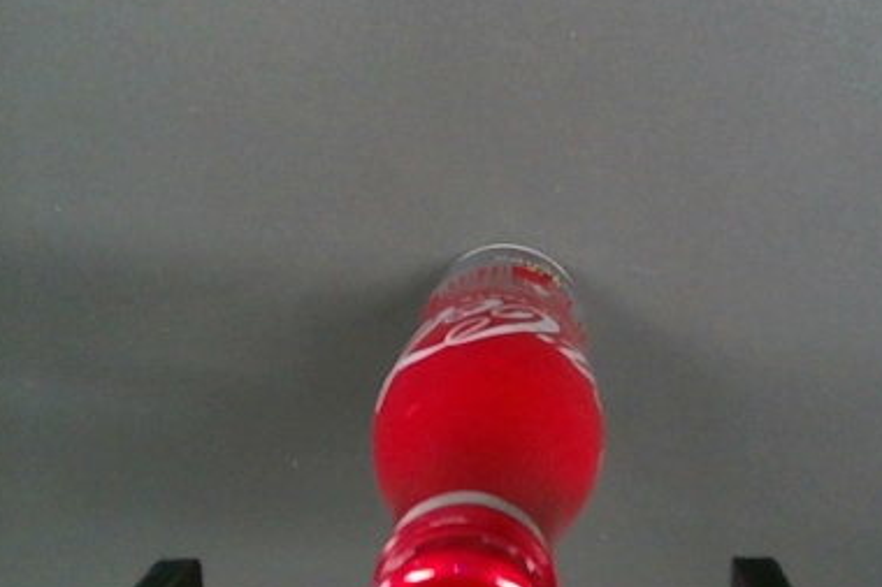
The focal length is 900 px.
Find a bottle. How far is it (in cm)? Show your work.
Location: (490, 411)
Edges: (379, 479), (590, 487)
Size in the image = √((590 − 379)² + (487 − 479)²) = 211 px
Real size ≈ 4.2 cm
Distance = focal length × real size ÷ size in the image = 900 × 4.2 ÷ 211 = 17.9 cm
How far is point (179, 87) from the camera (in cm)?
29.4
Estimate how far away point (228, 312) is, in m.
0.308
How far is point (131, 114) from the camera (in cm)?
29.5
